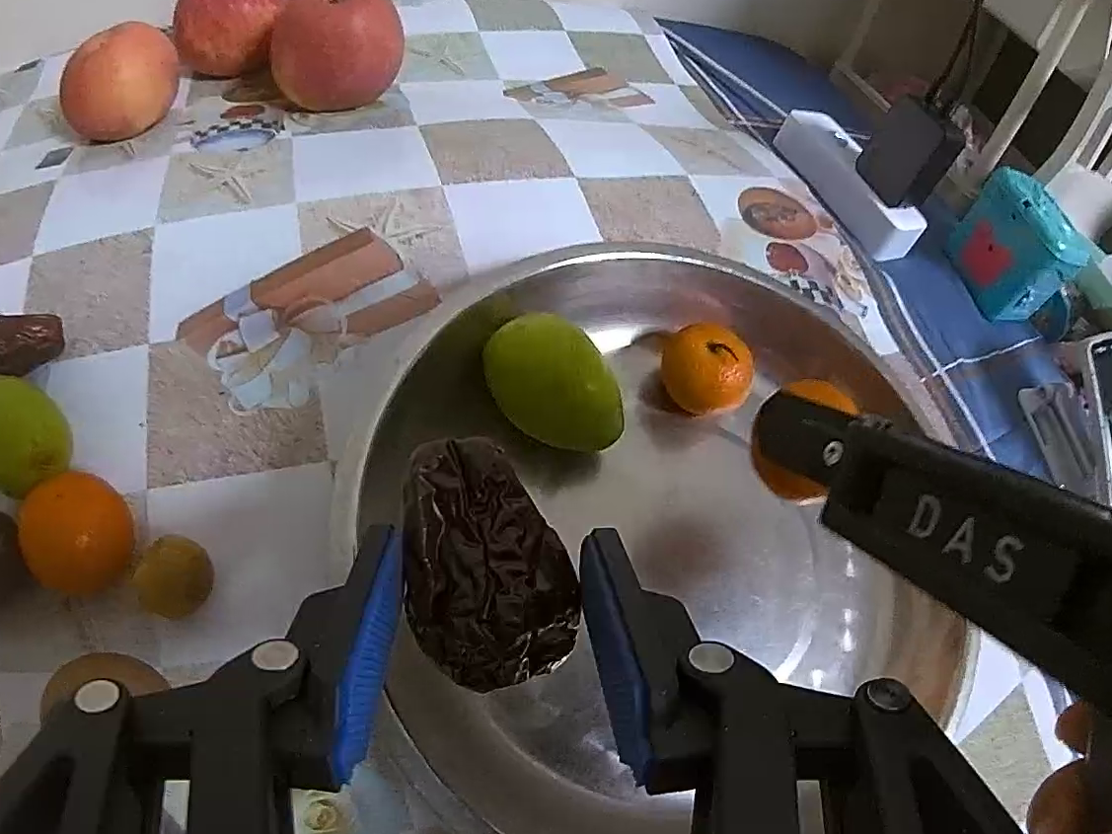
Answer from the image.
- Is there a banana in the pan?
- No, there isn't.
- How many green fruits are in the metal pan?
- One.
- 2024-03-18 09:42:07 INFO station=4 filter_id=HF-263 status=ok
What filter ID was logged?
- The logged filter ID was HF-263.
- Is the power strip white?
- Yes, it's white.
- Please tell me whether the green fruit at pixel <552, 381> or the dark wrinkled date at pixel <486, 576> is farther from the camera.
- The green fruit.
